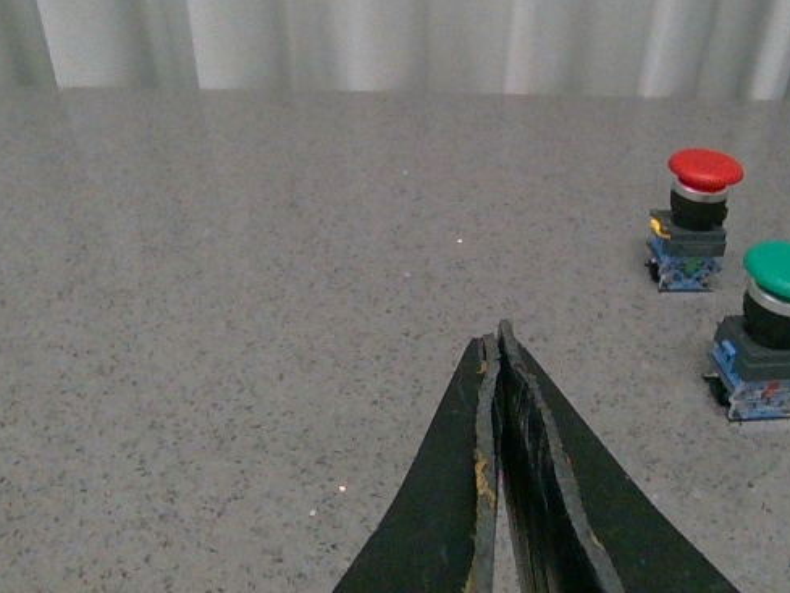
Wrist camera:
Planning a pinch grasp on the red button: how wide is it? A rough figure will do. Probably around 36 millimetres.
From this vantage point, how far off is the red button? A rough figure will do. 340 millimetres from the camera.
